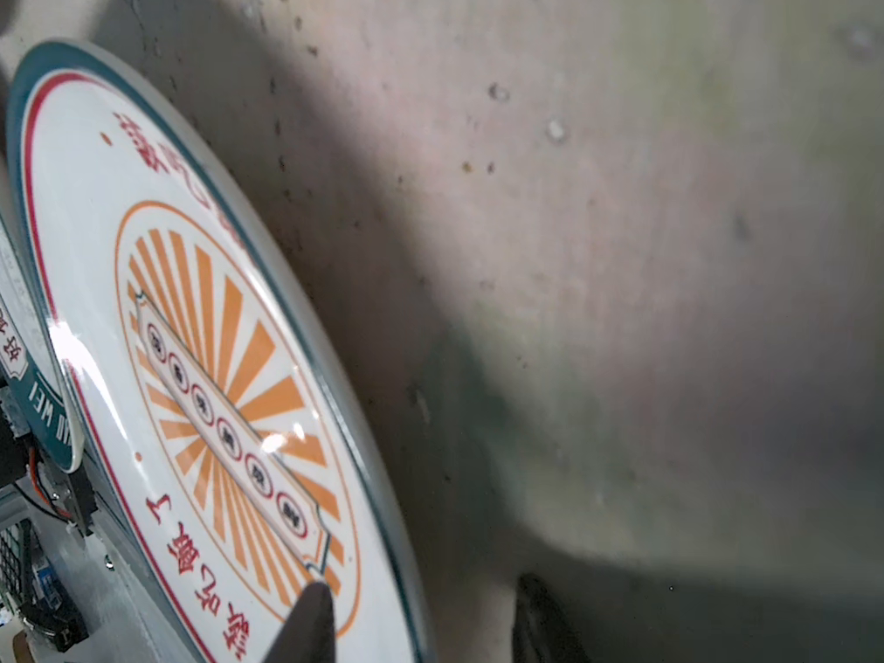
The sunburst plate at (233, 379) is the target. How far do I shift sideways and vertically to align? Use a full sentence.
Answer: For a straight-on approach to the sunburst plate at (233, 379), shift the end effector 4.0cm left and 0.5cm up.
